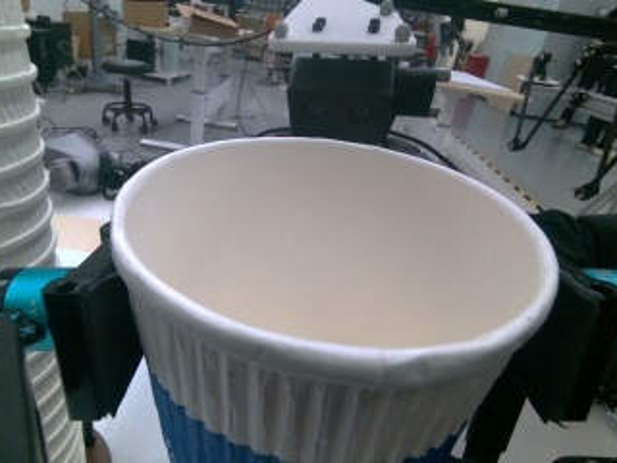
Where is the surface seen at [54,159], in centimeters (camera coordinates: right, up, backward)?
(-110.5, 31.5, -173.0)

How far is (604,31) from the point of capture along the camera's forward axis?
35.86 inches

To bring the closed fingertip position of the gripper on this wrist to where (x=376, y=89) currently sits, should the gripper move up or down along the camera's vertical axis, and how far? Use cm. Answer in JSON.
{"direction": "up", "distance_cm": 6.3}

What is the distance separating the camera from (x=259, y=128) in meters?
3.168

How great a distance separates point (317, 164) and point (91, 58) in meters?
4.872

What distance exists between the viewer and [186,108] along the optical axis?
3.426 metres

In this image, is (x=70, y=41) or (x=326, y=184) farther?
(x=70, y=41)

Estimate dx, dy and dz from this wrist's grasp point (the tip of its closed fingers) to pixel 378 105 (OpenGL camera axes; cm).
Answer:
(2.8, 5.8, -5.5)

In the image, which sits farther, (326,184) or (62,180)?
(62,180)

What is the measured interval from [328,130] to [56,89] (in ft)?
13.994

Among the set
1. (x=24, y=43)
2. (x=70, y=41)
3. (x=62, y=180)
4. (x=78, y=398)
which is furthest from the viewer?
(x=70, y=41)

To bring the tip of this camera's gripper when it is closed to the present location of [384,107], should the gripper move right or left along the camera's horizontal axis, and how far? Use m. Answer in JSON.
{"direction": "right", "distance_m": 0.030}

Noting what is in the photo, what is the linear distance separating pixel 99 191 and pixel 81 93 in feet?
7.177

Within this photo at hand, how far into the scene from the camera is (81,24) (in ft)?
13.155

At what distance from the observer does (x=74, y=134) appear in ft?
6.281

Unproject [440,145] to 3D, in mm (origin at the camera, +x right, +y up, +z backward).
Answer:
(844, 553, -2771)

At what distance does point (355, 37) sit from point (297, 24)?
25 millimetres

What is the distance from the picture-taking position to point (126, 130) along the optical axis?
280.5cm

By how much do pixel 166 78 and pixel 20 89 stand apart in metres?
4.307

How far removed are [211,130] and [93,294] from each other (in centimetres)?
314.4

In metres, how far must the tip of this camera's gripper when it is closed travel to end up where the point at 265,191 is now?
0.028

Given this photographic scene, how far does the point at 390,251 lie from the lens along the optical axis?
0.299 feet

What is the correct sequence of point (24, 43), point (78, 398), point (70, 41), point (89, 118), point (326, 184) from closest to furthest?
point (78, 398)
point (326, 184)
point (24, 43)
point (89, 118)
point (70, 41)

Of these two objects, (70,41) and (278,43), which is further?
(70,41)

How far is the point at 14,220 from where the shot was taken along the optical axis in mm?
150

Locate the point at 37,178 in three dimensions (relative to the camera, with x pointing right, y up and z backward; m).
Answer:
(-0.109, 0.021, -0.159)

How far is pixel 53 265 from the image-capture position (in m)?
0.180
